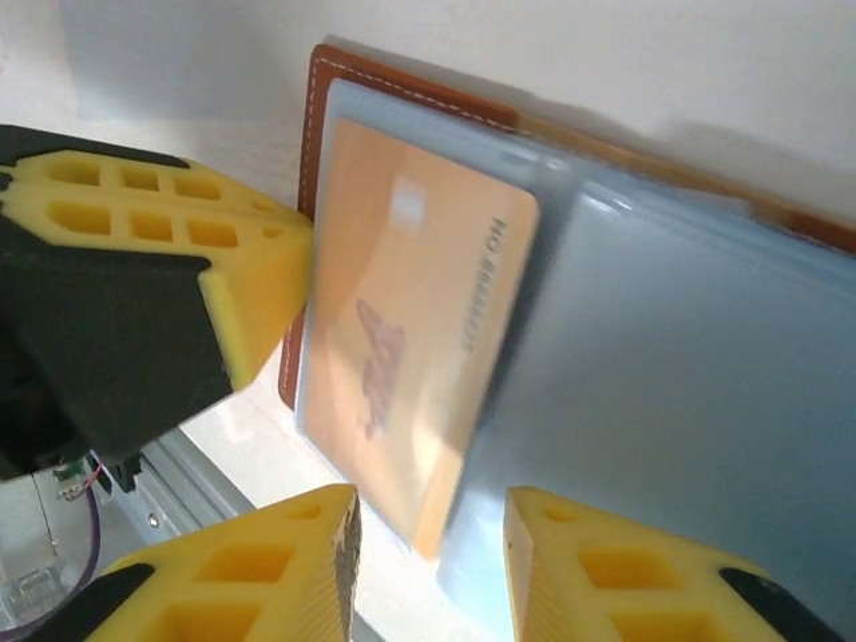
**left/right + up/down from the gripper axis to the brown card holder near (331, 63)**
You'd move 2.3cm to the left and 7.1cm up.

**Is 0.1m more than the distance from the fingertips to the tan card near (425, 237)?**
yes

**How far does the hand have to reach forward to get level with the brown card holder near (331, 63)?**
Looks like 6.3cm.

